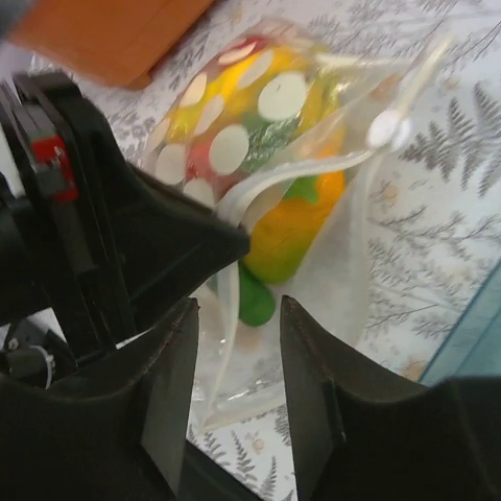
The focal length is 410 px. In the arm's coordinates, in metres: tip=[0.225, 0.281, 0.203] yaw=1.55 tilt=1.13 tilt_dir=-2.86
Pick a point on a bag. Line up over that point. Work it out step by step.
Bag: pixel (278, 136)
Spot straight below the gripper: (377, 316)
Offset right in the image ≈ -0.014 m
Offset up in the image ≈ 0.095 m
Image right, in the arm's axes = (cos(yaw), sin(yaw)) = (cos(1.55), sin(1.55)) = (0.021, 1.000)
Image up, in the arm's axes = (-sin(yaw), cos(yaw)) = (-1.000, 0.021)
Move = offset right * image right + offset up * image up = -0.014 * (0.021, 1.000) + 0.095 * (-1.000, 0.021) = (-0.095, -0.012) m
Goal = tip + move = (0.225, 0.281) + (-0.095, -0.012) = (0.130, 0.269) m
Distance to move = sqrt((-0.095)^2 + (-0.012)^2) = 0.096 m
Lined up before moving (within 0.02 m)? 0.096 >= 0.02, so no
